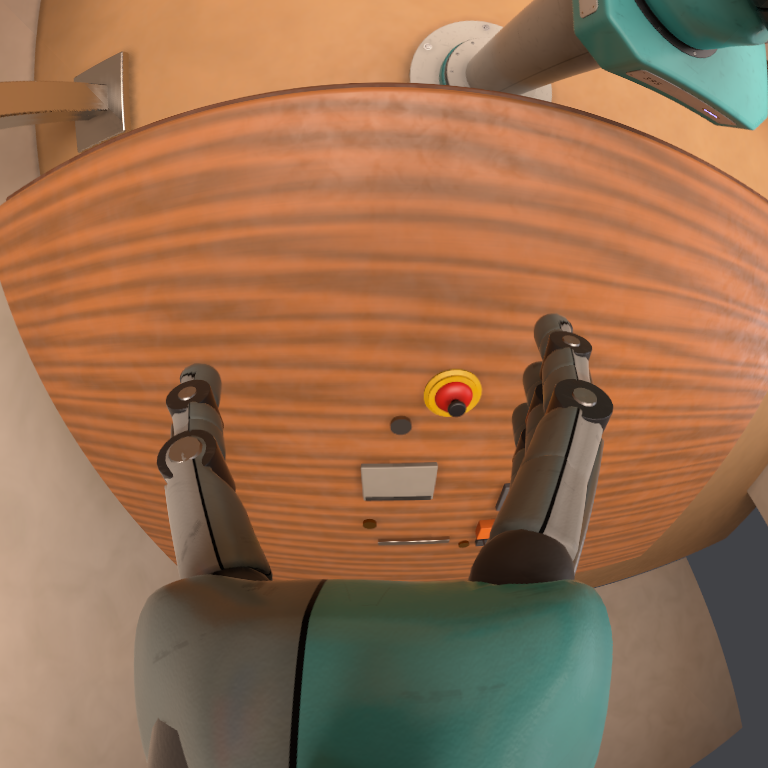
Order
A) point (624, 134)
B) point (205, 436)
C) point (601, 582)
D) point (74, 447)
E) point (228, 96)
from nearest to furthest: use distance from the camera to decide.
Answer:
point (205, 436)
point (624, 134)
point (228, 96)
point (74, 447)
point (601, 582)

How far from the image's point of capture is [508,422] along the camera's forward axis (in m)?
0.650

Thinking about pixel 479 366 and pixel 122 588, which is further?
pixel 122 588

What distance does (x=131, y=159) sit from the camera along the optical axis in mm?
344

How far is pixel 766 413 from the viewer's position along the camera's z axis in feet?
5.811

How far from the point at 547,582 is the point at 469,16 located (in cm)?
140.1

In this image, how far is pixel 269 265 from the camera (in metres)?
0.465

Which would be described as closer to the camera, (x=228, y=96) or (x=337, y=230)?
(x=337, y=230)

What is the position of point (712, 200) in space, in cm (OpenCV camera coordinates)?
(58.6, -32.7, 36.0)

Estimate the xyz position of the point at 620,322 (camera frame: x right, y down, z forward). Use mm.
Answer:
(422, -110, 517)

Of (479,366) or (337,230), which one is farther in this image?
(479,366)

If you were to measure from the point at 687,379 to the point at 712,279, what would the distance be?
0.249 m

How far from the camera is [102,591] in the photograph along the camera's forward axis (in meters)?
1.231

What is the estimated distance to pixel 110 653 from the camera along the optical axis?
1.104 m

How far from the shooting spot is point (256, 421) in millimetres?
642

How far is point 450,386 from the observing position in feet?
1.881

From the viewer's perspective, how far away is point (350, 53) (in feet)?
2.488

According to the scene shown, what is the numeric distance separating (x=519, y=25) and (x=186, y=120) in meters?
0.580

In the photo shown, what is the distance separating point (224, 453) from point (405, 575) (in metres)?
1.174

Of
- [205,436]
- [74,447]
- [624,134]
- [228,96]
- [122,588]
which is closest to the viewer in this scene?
[205,436]

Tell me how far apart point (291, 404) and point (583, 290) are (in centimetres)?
54.0

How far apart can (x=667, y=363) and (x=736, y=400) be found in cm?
43.5

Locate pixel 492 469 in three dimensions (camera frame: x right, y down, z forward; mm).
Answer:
(241, 190, 733)
